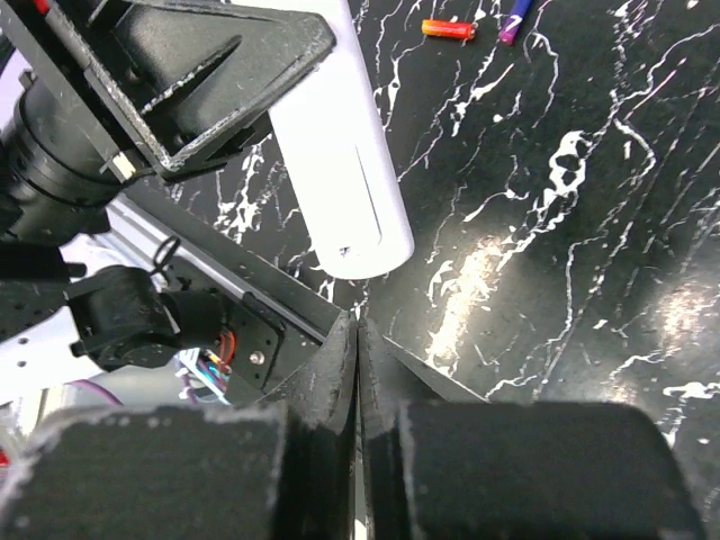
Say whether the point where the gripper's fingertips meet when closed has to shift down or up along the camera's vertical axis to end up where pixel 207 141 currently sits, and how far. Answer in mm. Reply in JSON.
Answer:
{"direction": "up", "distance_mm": 71}

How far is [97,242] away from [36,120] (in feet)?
1.670

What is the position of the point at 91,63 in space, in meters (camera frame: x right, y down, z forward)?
(-0.103, -0.080, 0.165)

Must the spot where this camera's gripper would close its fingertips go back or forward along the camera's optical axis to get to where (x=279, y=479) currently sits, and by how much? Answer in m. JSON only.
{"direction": "back", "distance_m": 0.116}

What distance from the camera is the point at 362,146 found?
177mm

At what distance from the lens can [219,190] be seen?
498mm

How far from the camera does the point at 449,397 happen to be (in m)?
0.084

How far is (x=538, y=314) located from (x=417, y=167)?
150 mm

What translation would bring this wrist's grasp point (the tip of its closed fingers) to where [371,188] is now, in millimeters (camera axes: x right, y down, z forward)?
(5, -55, 33)

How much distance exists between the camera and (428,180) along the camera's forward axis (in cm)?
35.8

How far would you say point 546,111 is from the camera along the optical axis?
0.308 metres

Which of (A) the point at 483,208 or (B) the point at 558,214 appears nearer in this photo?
(B) the point at 558,214

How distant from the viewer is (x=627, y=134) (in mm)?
281

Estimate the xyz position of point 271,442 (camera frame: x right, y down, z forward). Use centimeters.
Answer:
(-0.7, 1.3, 3.3)

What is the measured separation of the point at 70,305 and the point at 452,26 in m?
0.381

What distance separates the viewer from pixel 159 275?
535 millimetres

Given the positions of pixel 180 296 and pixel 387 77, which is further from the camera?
pixel 180 296

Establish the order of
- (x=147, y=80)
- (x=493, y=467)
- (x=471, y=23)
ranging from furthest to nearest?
(x=471, y=23)
(x=147, y=80)
(x=493, y=467)

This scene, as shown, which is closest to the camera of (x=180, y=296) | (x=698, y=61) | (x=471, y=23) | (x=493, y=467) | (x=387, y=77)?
(x=493, y=467)

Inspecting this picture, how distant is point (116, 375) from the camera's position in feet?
2.024

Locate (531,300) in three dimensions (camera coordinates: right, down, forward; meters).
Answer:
(0.120, 0.019, 0.315)

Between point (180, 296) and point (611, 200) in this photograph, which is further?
point (180, 296)

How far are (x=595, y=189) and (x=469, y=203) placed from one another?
87 millimetres

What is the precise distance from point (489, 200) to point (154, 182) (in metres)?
0.444

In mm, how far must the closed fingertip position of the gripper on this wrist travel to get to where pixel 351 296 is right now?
251

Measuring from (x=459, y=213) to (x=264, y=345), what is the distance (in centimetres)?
23.8

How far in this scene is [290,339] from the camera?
0.439 meters
